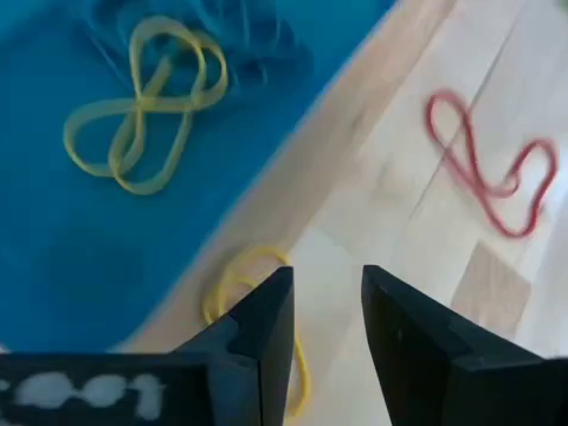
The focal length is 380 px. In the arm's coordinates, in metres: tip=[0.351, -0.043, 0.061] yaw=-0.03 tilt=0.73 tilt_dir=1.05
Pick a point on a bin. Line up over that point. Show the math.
Bin: pixel (23, 225)
Going straight down, the gripper lands at: (262, 299)
Gap right in the image ≈ -0.093 m
Gap up in the image ≈ 0.025 m
Image right, in the arm's axes = (cos(yaw), sin(yaw)) = (cos(-0.03), sin(-0.03)) = (1.000, -0.030)
Image up, in the arm's axes = (-sin(yaw), cos(yaw)) = (0.030, 1.000)
Move = gap right × image right + gap up × image up = -0.093 × (1.000, -0.030) + 0.025 × (0.030, 1.000) = (-0.092, 0.028) m
New position = tip + move = (0.351, -0.043) + (-0.092, 0.028) = (0.259, -0.015) m
Length of the move = √((-0.092)² + 0.028²) = 0.096 m
Lined up already (within 0.02 m)? 0.096 ≥ 0.02, so no
